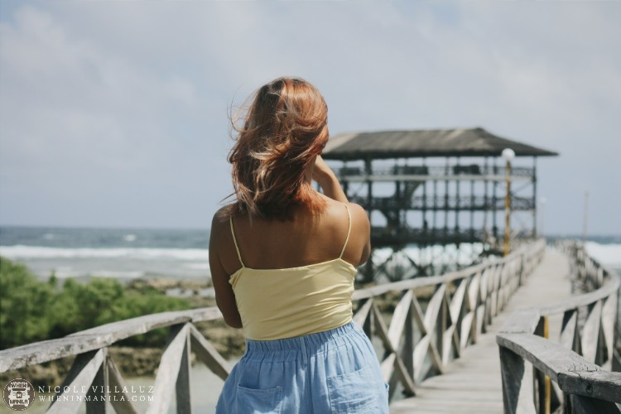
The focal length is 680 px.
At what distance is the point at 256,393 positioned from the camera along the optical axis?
1.90 meters

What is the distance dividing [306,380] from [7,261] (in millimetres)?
17739

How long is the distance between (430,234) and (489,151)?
4897 mm

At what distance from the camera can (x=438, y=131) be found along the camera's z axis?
121ft

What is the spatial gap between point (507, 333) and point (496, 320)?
8286 mm

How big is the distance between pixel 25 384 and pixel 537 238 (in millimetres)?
40513

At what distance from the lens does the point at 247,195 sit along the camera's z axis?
1.84 meters

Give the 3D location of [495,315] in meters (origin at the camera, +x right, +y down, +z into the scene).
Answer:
(3.14, 1.85, 11.52)

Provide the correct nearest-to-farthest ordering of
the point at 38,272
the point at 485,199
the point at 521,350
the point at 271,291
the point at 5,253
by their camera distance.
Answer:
the point at 271,291 < the point at 521,350 < the point at 485,199 < the point at 38,272 < the point at 5,253

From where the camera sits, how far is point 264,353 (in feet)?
6.40

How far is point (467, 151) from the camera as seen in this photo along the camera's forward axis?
1291 inches

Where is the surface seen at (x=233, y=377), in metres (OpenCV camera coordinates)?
(-0.23, 0.50, 2.00)

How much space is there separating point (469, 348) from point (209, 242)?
687 centimetres

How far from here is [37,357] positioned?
2.43 meters

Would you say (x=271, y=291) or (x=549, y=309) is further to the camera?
(x=549, y=309)

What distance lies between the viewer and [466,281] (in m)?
7.84

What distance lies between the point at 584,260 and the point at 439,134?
1753 cm

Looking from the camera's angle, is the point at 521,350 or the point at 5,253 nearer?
the point at 521,350

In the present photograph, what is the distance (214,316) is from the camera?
3674 millimetres

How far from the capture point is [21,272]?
55.2 feet

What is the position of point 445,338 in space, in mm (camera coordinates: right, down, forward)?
(1390, 1347, 6977)

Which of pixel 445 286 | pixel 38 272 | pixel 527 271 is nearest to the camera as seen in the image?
pixel 445 286

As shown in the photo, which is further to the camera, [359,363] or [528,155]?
[528,155]
